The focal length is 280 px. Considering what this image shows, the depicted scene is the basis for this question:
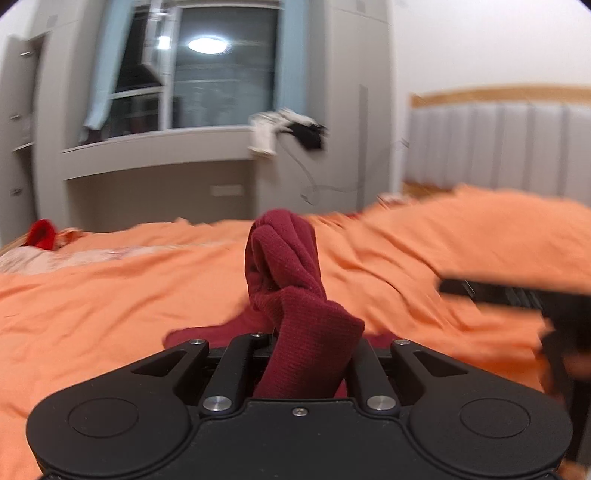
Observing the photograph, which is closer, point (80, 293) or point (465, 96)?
point (80, 293)

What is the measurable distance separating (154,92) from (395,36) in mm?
2079

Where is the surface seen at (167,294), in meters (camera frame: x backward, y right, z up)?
(-0.435, -0.220, -0.090)

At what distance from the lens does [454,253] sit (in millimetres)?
476

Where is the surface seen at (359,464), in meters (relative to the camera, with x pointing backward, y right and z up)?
(-0.041, 0.013, -0.044)

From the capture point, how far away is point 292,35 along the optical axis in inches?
76.34

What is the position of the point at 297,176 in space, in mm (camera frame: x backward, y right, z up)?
(-1828, 10, 420)

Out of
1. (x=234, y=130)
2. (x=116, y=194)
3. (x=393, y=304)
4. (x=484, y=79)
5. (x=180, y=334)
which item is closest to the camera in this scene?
(x=180, y=334)

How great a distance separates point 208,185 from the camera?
7.185 ft

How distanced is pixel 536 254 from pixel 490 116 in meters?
0.853

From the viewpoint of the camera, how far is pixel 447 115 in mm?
1124

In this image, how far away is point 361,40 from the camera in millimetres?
1675

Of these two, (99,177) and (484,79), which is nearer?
(484,79)

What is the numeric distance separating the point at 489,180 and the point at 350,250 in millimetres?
838

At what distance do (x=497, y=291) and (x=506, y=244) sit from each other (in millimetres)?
387

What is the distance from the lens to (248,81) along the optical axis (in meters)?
2.357

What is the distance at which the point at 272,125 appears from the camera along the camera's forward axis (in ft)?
5.585

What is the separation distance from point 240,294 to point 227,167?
1933 millimetres

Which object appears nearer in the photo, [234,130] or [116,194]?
[234,130]

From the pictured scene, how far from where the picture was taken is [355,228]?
70.5cm

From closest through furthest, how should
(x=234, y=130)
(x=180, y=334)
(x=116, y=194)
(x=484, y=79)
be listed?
1. (x=180, y=334)
2. (x=484, y=79)
3. (x=234, y=130)
4. (x=116, y=194)

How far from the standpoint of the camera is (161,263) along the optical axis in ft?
1.825

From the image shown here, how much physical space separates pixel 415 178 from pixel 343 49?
113.3cm
